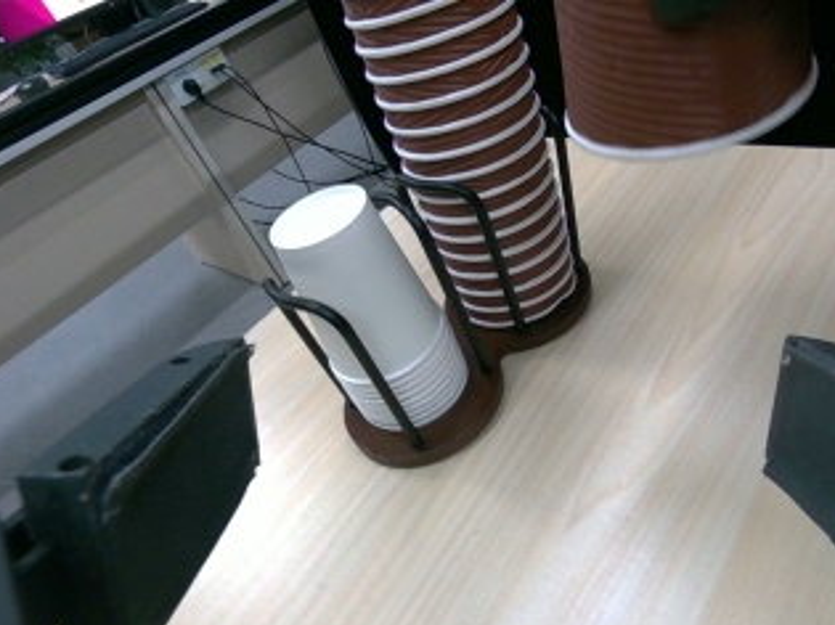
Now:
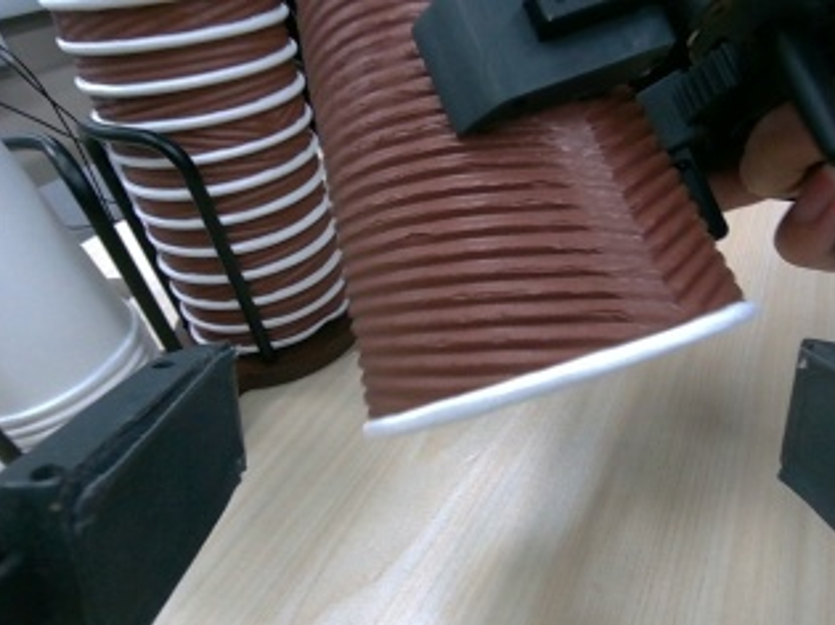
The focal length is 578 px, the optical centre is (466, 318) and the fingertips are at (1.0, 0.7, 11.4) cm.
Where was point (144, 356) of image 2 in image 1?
[449, 334]
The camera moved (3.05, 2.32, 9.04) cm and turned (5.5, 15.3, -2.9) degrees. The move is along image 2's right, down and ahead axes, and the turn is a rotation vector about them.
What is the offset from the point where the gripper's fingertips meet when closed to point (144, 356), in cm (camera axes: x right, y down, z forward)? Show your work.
Match in image 1: (449, 334)
Lens distortion: small
With the camera's turn undone = (449, 334) rotated by (-5.5, -15.3, 2.9) degrees = (286, 387)
Disparity in x = 286 − 144 = 142 px
Pixels from centre = 286 − 466 = -180 px
Depth = (focal length × move right − pixels from centre × move ahead) / disparity = (578 × 3.05 − (-180) × 9.04) / 142 = (1762.9 − (-1627.2)) / 142 = 3390.1 / 142 = 23.9 cm
Right of the camera = (x − centre x) × depth / focal length = (144 − 466) × 23.9 / 578 = -13.3 cm
Down from the camera = (y − centre y) × depth / focal length = (356 − 318) × 23.9 / 578 = 1.6 cm
From the fingertips = (right, down, depth) − fingertips = (-13.3, 1.6, 23.9) − (1.0, 0.7, 11.4) = (-14.3, 0.9, 12.5) cm
Would closing now pinch that exact spot? no
